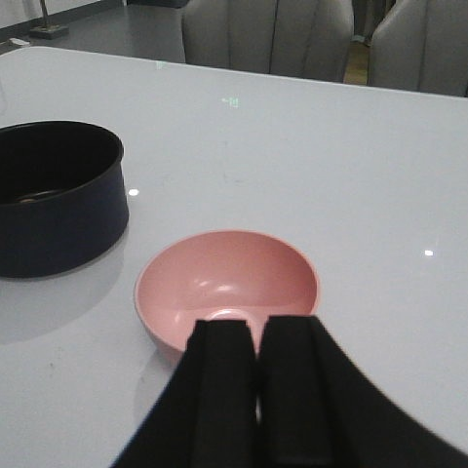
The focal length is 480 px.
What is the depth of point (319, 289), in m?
0.347
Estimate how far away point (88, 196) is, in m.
0.418
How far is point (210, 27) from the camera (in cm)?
130.7
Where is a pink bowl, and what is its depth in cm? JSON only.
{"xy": [245, 275], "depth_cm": 40.8}
